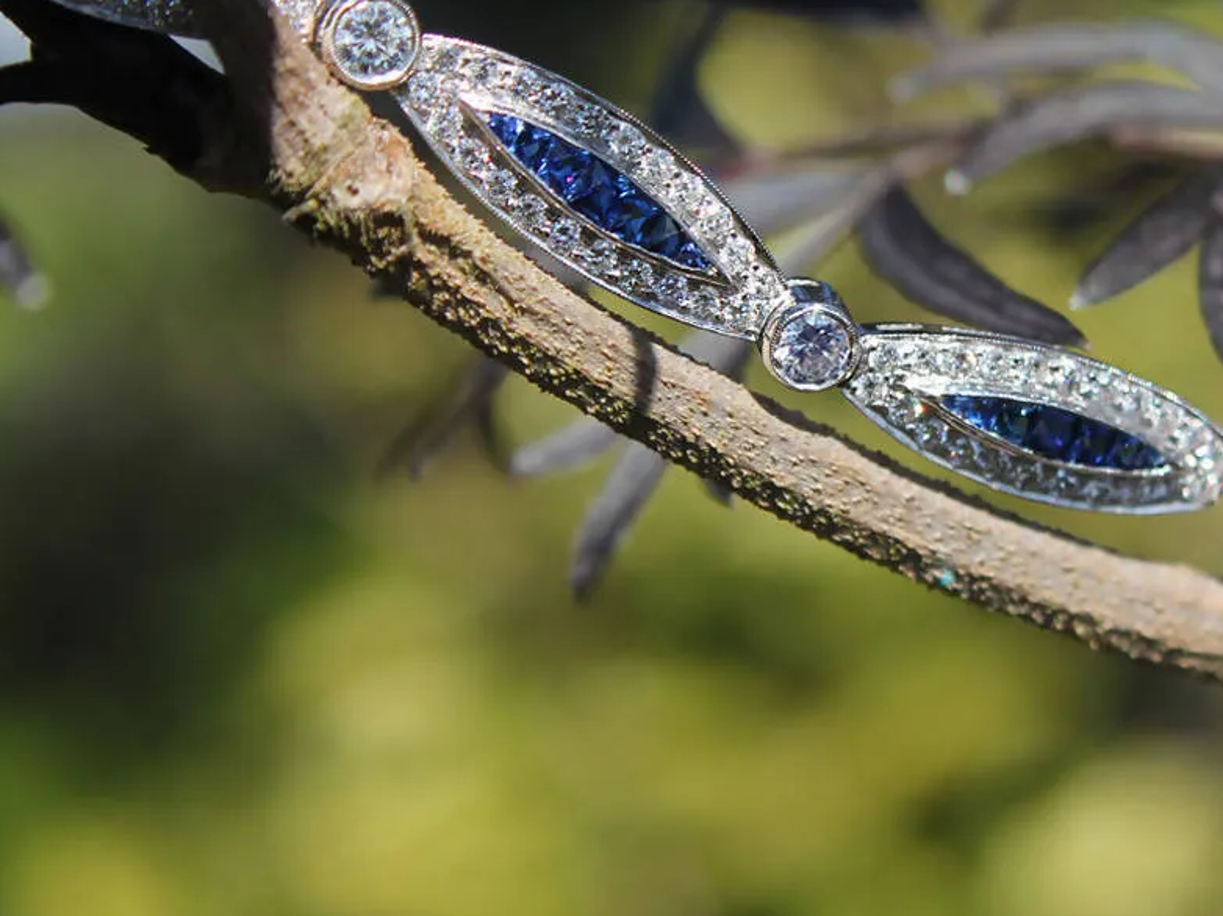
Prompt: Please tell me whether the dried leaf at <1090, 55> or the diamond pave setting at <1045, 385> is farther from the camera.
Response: dried leaf

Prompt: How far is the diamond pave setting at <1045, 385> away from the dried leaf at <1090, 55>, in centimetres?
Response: 3.0

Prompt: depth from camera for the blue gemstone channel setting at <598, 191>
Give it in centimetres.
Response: 9.0

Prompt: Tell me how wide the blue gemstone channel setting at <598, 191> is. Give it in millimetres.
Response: 2

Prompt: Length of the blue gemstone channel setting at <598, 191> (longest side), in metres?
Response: 0.010

